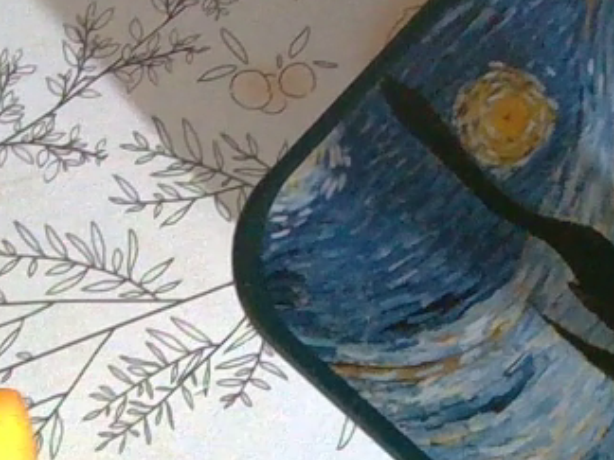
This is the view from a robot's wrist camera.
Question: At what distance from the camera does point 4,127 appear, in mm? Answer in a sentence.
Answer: Point 4,127 lies at roughly 166mm from the camera.

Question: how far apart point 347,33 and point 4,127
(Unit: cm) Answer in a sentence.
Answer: A straight line from point 347,33 to point 4,127 would be 8cm long.

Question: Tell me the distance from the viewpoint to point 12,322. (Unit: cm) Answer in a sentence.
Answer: Relative to the camera, point 12,322 sits at a depth of 17cm.

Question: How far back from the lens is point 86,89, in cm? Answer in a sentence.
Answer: The range from the camera to point 86,89 is 17cm.

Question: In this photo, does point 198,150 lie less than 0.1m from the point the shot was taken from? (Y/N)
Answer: N.

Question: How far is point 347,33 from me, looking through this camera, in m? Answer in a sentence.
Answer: The distance between the lens and point 347,33 is 0.17m.

